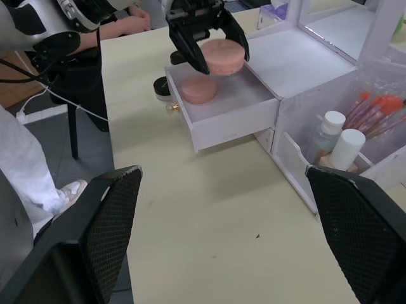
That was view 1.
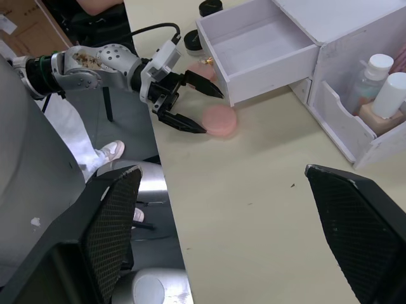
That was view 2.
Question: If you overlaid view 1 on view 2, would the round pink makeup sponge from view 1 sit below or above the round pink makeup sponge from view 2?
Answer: above

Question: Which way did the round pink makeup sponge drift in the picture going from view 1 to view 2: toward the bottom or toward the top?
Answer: toward the bottom

